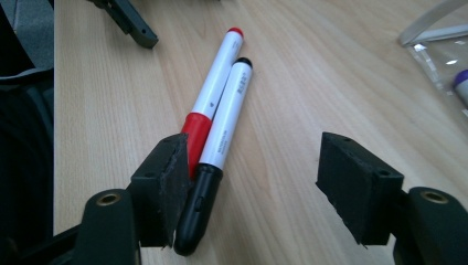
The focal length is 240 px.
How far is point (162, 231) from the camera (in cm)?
7.2
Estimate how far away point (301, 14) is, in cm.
22.1
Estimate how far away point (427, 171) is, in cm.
14.6
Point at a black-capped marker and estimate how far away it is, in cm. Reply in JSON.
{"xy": [193, 219], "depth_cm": 12.2}
